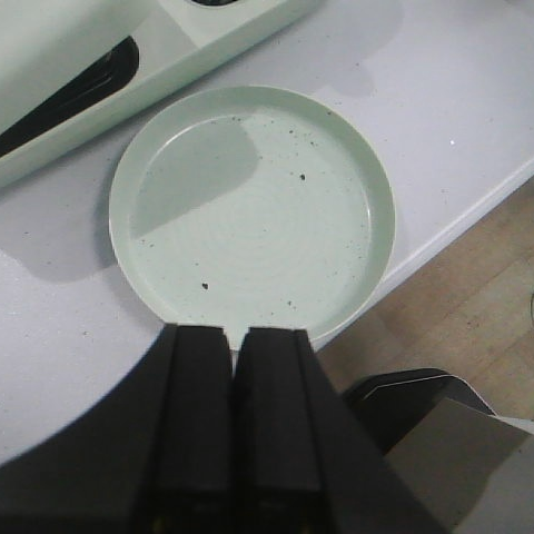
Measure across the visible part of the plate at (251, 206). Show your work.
True size ≈ 18.3 cm
Opposite edges: (109, 218), (394, 218)
Size in pixels = 394 - 109 = 285 px
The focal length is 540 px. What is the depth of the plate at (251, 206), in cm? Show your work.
Distance = focal length * true size / size in pixels = 540 * 18.3 / 285 = 34.7 cm
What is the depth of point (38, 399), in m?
0.32
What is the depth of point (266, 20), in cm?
36.6
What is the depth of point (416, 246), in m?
0.37
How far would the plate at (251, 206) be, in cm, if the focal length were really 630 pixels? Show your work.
Distance = focal length * true size / size in pixels = 630 * 18.3 / 285 = 40.5 cm
